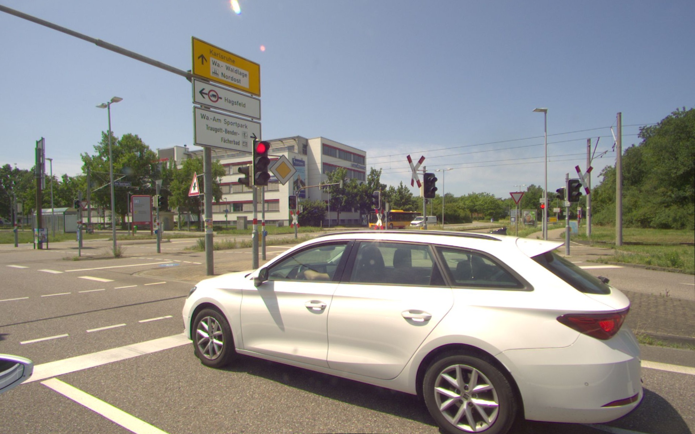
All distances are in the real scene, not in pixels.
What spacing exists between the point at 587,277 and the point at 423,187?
12.3 meters

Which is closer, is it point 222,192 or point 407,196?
point 222,192

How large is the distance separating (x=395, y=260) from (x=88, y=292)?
7.97 meters

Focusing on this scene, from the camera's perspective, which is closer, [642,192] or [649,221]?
[649,221]

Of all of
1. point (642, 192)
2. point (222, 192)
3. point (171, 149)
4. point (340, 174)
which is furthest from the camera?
point (171, 149)

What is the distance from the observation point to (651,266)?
39.8 feet

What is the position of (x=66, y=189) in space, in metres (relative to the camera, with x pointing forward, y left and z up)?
(65.10, 51.64, 6.03)

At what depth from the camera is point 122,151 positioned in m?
59.4

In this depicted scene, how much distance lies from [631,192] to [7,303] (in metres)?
50.3

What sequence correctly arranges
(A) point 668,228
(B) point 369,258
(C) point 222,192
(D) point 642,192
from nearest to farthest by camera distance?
1. (B) point 369,258
2. (A) point 668,228
3. (D) point 642,192
4. (C) point 222,192

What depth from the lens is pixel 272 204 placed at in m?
57.9

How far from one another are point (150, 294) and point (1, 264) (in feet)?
35.2

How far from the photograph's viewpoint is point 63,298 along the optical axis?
7.31 meters

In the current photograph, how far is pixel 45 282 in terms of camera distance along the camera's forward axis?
31.0 ft

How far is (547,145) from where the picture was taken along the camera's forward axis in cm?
1804

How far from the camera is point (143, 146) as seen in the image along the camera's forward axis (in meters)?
60.2

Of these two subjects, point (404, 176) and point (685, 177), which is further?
point (685, 177)

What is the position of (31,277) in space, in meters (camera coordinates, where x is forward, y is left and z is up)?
(10.30, 9.16, -1.50)

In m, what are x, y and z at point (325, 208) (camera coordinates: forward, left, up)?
(57.22, 3.64, 2.33)

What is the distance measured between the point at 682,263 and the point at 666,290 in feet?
14.7

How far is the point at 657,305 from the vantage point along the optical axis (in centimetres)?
623

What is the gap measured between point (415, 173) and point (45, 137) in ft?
76.6

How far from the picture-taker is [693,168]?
31.8 meters
